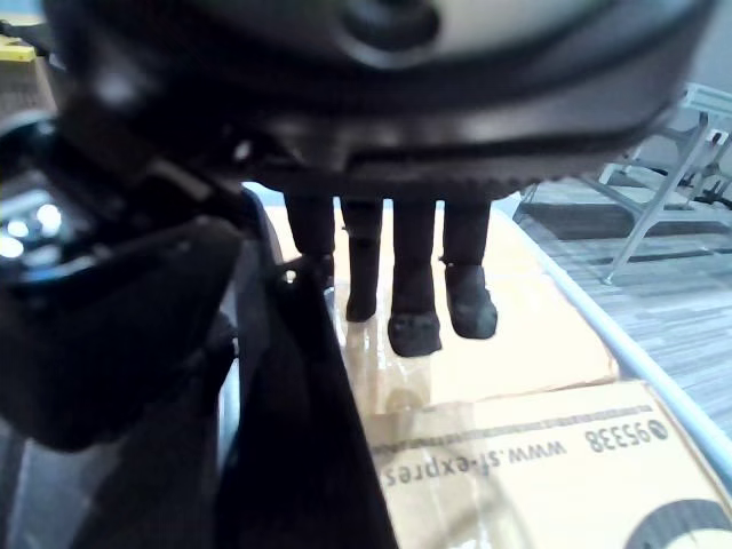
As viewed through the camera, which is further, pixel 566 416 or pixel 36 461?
pixel 566 416

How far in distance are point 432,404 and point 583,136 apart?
0.125 m

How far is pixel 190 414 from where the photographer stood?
6.6cm

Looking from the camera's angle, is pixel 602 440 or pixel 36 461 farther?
pixel 602 440

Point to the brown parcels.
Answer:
(538,459)

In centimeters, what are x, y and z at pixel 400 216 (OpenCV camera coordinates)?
(0.7, -1.9, 9.8)

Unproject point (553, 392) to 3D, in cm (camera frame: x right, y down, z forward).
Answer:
(8.4, 5.2, 16.4)

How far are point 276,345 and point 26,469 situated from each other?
4.1 cm

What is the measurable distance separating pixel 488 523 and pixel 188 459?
0.348 feet

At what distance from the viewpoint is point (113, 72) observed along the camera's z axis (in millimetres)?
46

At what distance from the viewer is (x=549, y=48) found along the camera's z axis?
0.043 meters

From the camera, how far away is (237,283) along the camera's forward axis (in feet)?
0.256

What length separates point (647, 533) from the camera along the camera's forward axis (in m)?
0.125

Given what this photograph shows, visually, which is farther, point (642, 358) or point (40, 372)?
point (642, 358)

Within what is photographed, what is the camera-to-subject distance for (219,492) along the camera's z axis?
68 millimetres

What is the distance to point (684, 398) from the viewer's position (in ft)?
0.576

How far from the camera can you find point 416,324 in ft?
0.335

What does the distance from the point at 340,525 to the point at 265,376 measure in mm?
29
